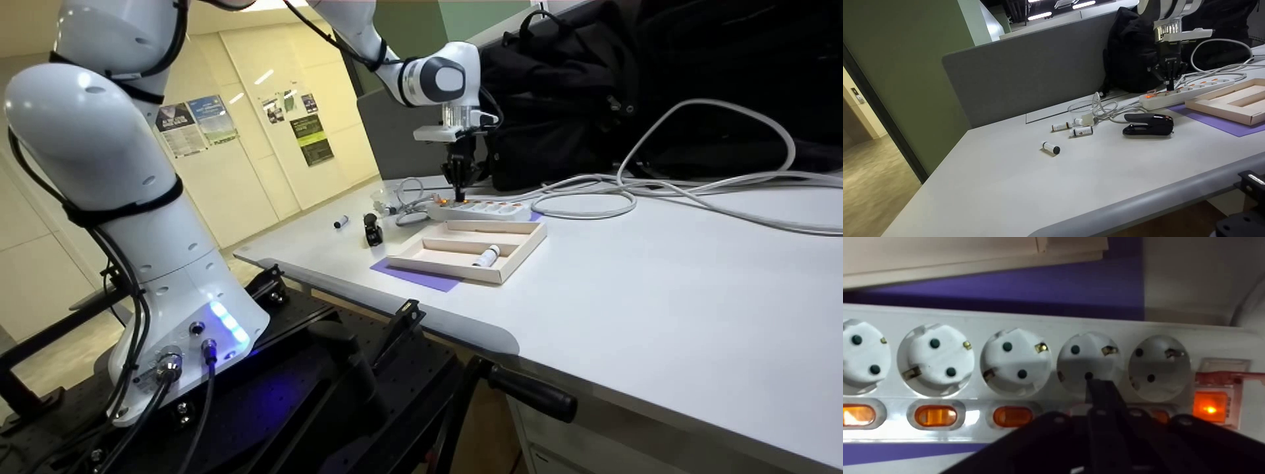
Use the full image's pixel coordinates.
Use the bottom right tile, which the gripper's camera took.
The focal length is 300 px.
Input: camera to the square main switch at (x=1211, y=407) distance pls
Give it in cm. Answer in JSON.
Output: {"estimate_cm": 19.2}
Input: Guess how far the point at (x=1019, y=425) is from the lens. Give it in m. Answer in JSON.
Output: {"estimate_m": 0.171}
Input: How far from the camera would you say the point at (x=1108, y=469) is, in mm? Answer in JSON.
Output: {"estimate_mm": 85}
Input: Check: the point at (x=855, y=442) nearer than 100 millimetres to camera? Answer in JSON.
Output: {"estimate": false}
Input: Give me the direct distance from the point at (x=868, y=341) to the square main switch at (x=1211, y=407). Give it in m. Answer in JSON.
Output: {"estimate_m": 0.208}
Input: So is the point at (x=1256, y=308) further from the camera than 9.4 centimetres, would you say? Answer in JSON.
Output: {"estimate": true}
